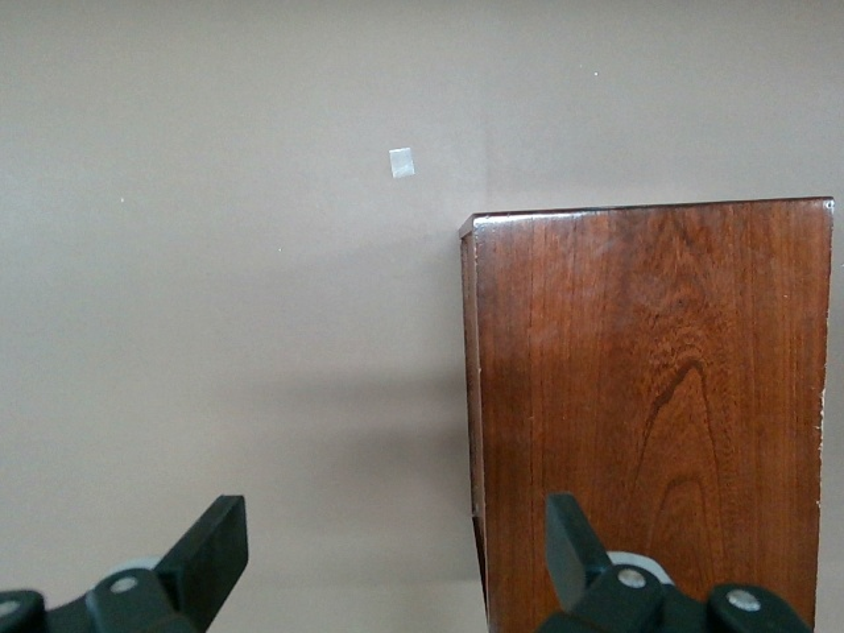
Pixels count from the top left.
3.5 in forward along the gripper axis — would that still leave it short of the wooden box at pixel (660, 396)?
yes

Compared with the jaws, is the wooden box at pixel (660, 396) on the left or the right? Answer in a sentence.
The side of the gripper that the wooden box at pixel (660, 396) is on is the right.

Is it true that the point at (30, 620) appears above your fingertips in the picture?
No.

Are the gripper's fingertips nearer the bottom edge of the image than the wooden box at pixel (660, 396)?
Yes.

